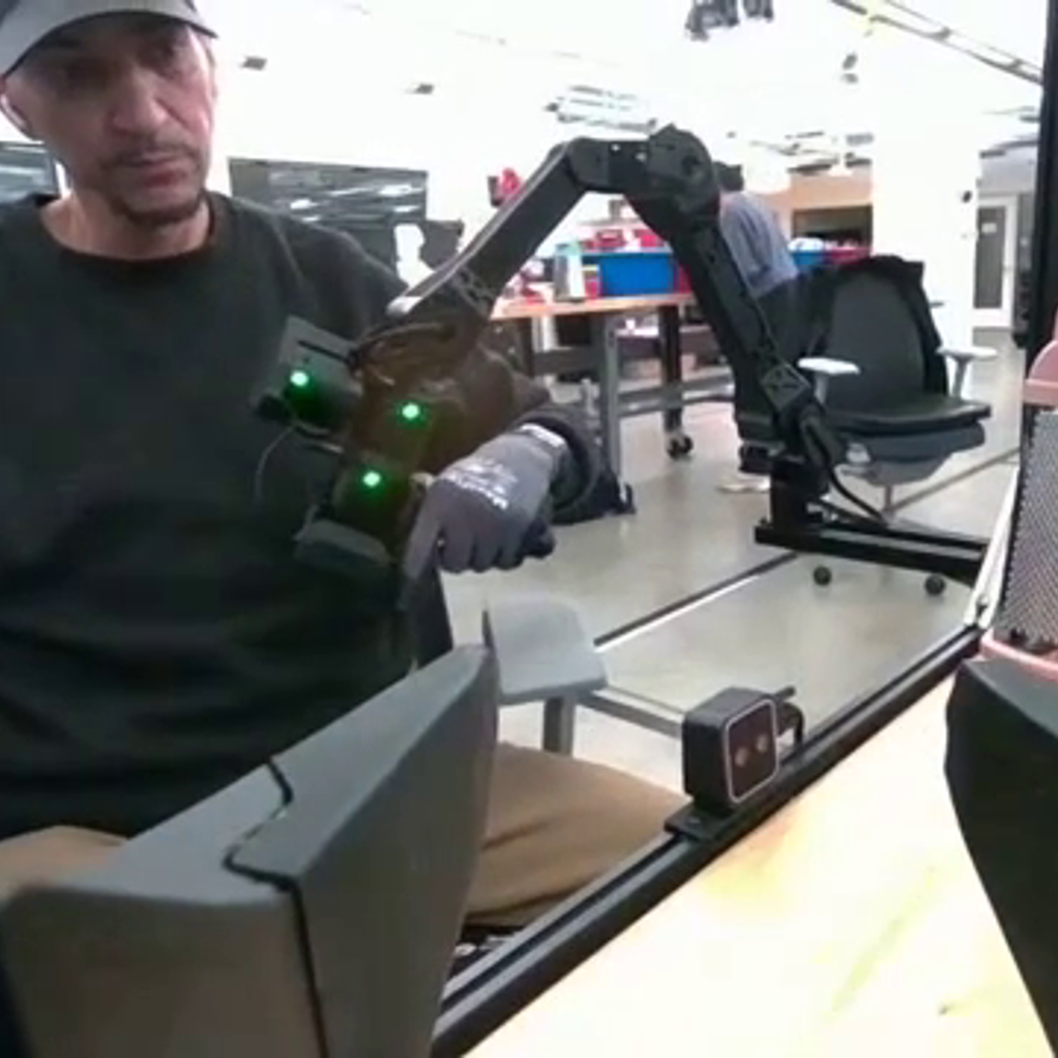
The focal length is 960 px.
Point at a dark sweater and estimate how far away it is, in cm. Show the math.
Position in the image: (72, 571)
Opposite edges: (51, 239), (60, 823)
Span in the image = √((60 − 51)² + (823 − 239)²) = 584 px
Actual span ≈ 39.1 cm
Depth = focal length × actual span / span in the image = 960 × 39.1 / 584 = 64.3 cm
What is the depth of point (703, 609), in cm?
331.1
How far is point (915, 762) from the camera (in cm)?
52.9
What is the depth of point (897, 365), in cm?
351.8
